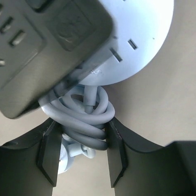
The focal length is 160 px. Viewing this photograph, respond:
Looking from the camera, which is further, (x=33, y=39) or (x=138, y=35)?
(x=138, y=35)

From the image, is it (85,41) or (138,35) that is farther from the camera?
(138,35)

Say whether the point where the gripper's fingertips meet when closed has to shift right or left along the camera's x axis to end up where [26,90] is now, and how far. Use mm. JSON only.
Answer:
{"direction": "left", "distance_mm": 17}

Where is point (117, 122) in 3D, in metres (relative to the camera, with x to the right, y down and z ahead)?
(0.014, 0.018, 0.117)

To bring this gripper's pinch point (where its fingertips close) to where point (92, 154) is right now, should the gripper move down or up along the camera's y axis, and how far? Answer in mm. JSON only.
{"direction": "down", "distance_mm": 35}

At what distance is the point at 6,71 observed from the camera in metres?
0.064

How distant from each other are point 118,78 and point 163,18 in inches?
1.75

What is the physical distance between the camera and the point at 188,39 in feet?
0.436

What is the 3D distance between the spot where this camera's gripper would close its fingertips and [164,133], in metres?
0.077

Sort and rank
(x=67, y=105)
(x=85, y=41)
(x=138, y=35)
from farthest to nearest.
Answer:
(x=67, y=105), (x=138, y=35), (x=85, y=41)

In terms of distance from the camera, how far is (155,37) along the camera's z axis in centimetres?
10.0

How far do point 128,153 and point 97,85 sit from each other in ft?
0.191

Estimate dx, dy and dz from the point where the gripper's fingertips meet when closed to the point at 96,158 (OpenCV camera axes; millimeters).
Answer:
(12, 45, 18)

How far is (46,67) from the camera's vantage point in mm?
62

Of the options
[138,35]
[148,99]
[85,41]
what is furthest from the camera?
[148,99]

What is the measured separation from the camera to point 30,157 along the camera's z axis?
2.47 inches

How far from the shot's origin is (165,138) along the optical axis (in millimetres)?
153

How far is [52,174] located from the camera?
4.07 inches

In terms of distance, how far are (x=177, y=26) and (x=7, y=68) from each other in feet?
0.427

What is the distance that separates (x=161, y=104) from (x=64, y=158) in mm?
101

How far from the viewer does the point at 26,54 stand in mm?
62

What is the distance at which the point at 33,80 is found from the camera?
0.064 metres

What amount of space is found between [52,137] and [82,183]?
0.106 metres

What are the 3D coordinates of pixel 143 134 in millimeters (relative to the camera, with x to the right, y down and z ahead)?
(43, 35, 155)

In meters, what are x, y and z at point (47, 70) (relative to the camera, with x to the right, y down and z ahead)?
(-0.020, -0.011, 0.063)

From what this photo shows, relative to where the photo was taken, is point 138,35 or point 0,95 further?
point 138,35

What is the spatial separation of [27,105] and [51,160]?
4.7cm
